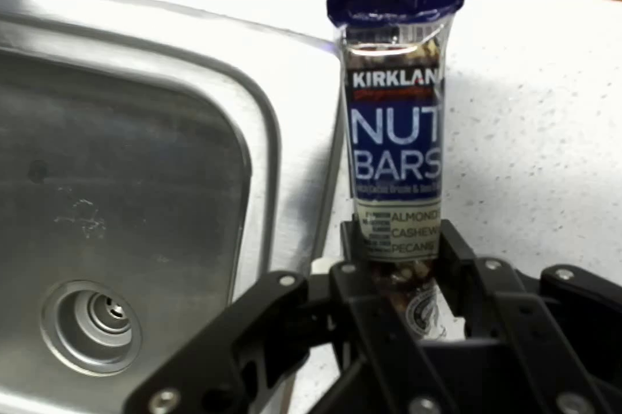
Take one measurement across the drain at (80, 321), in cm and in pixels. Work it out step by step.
Real size: about 11.3 cm
Edge pixels: (47, 298), (133, 358)
Apparent size = sqrt((133 - 47)^2 + (358 - 298)^2) = 105 px
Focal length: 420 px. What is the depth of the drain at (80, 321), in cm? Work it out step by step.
Distance from the camera = focal length * real size / apparent size = 420 * 11.3 / 105 = 45.2 cm
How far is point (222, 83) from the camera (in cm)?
23.3
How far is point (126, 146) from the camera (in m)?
0.382
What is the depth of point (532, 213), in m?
0.232
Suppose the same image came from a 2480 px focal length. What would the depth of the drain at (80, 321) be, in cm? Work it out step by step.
Distance from the camera = focal length * real size / apparent size = 2480 * 11.3 / 105 = 266.9 cm
